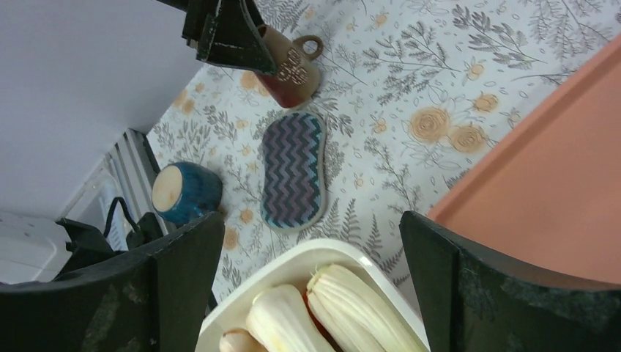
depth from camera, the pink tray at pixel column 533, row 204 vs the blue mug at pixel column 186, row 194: closer
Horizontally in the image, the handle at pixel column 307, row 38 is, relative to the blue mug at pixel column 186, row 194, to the right.
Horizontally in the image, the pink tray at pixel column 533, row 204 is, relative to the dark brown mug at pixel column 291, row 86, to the right.
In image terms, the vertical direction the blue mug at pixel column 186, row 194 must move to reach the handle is up.
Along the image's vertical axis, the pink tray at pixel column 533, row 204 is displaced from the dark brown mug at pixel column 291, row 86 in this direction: down.
